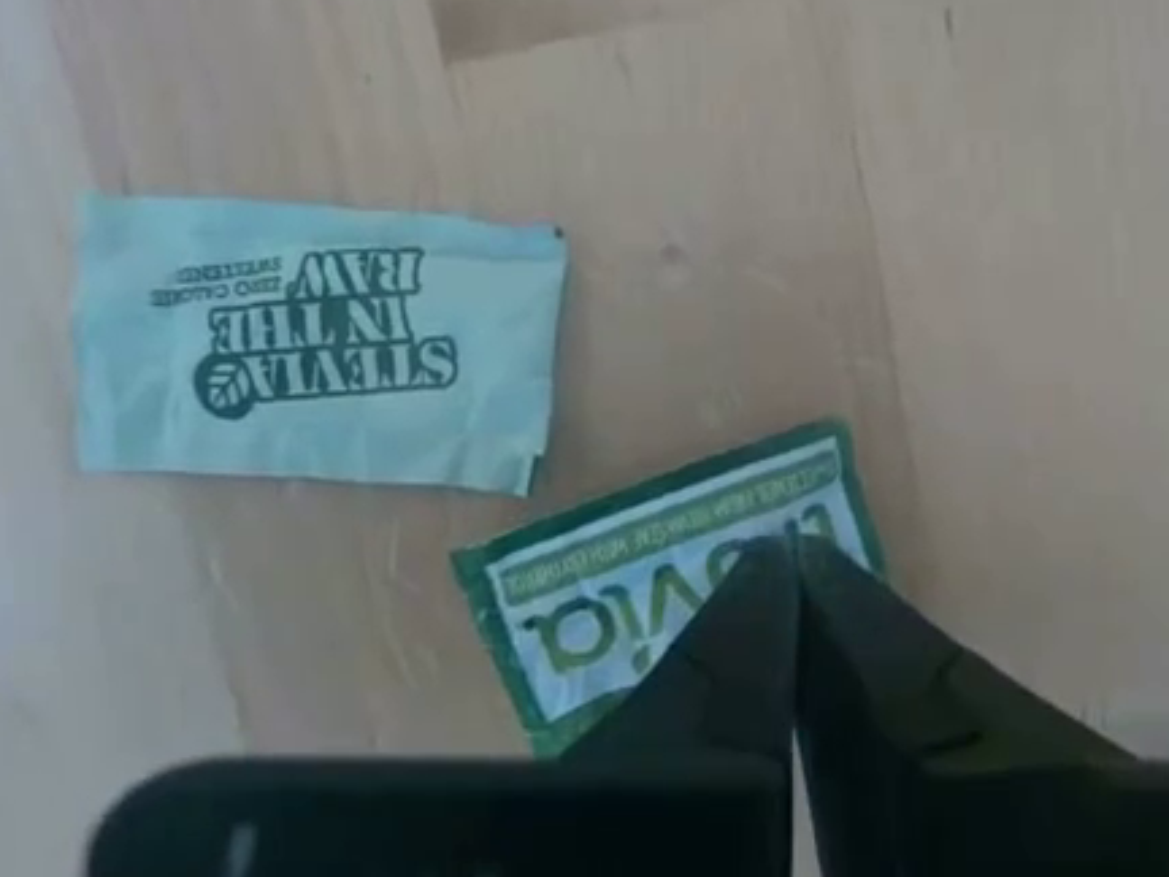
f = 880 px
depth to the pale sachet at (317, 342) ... 107 mm
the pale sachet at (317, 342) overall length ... 61 mm
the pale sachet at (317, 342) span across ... 33 mm
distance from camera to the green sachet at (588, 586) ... 110 mm
